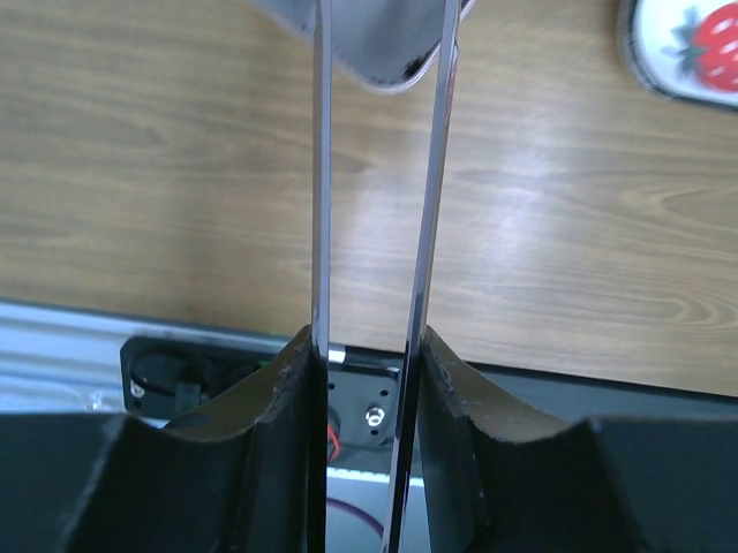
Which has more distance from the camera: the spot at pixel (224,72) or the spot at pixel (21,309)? the spot at pixel (21,309)
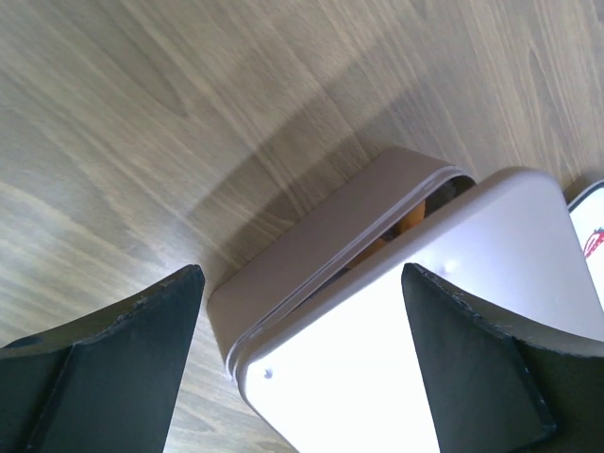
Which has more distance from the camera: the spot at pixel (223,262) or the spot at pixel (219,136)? the spot at pixel (223,262)
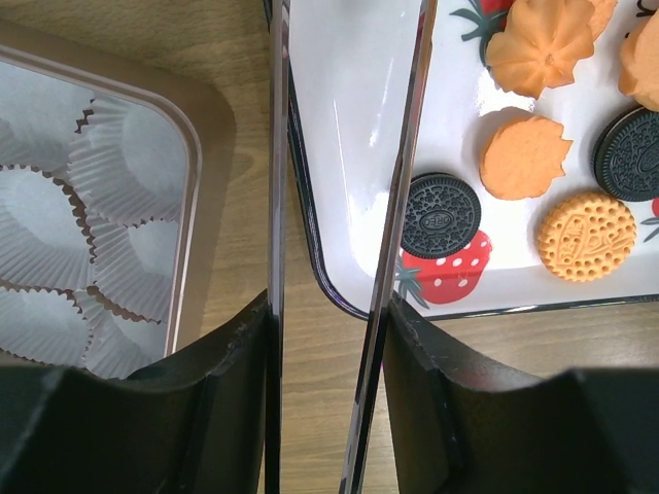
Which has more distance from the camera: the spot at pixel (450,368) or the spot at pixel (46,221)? the spot at pixel (46,221)
